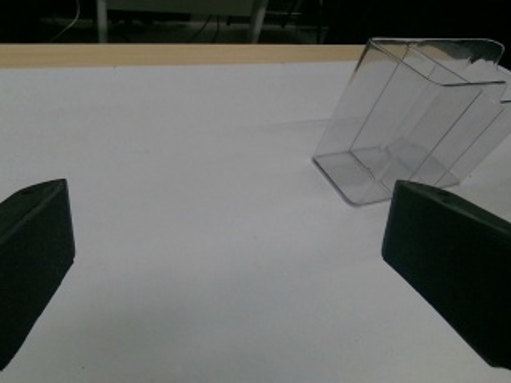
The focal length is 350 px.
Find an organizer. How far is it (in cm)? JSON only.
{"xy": [433, 104], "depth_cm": 19.8}
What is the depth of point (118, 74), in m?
0.342
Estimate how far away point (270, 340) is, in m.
0.180
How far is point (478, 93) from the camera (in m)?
0.205
